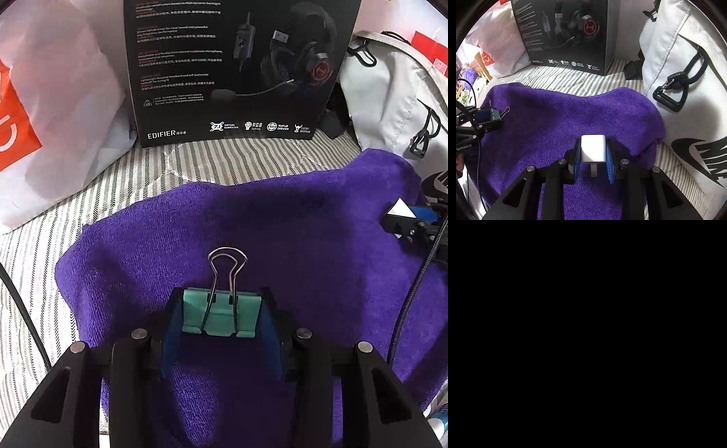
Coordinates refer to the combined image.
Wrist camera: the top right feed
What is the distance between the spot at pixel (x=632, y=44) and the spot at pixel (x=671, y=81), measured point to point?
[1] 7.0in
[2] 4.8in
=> 1
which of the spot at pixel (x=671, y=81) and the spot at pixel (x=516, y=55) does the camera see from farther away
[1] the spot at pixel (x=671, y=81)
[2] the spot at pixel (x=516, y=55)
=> 2
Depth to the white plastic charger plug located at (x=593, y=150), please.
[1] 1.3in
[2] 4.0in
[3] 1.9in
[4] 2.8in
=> 2
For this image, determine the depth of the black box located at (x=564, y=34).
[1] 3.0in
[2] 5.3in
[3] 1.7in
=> 2
